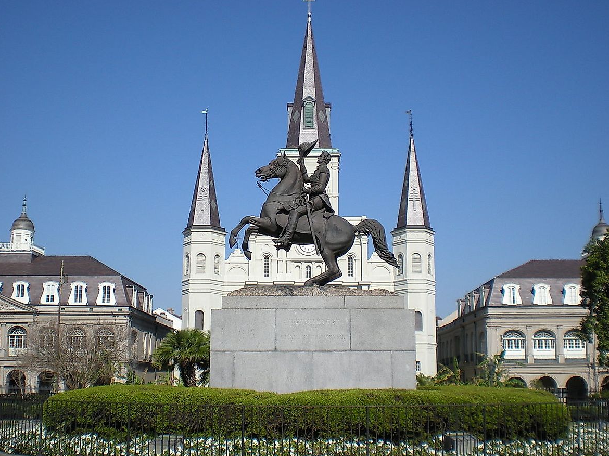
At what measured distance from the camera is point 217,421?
1184 centimetres

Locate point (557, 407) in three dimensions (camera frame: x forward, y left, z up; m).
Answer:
(12.76, -4.41, -3.13)

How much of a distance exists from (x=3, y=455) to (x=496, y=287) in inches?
2403

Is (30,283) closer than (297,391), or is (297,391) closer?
(297,391)

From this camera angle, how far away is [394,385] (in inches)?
567

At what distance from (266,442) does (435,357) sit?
204ft

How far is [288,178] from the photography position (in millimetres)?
16205

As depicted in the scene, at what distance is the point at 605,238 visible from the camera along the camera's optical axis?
3529 centimetres

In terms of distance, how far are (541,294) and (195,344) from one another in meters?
39.4

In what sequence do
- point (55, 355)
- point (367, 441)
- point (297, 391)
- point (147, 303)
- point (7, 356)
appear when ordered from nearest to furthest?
point (367, 441)
point (297, 391)
point (55, 355)
point (7, 356)
point (147, 303)

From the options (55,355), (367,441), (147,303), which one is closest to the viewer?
(367,441)

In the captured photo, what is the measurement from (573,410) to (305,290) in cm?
568

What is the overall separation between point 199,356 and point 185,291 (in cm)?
3392

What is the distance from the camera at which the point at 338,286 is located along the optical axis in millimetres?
15213

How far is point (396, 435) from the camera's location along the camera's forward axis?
12164 mm

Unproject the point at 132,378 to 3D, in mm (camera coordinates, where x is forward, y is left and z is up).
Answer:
(39659, 9312, -8167)

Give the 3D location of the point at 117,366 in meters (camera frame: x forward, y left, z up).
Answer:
(52.22, 13.38, -9.90)

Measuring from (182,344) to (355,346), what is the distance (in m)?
27.7

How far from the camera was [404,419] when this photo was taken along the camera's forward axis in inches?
468

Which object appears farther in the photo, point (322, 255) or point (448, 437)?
point (322, 255)

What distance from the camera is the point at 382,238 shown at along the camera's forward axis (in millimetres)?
16278

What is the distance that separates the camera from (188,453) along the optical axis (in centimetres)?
1134

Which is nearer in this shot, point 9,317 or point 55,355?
point 55,355
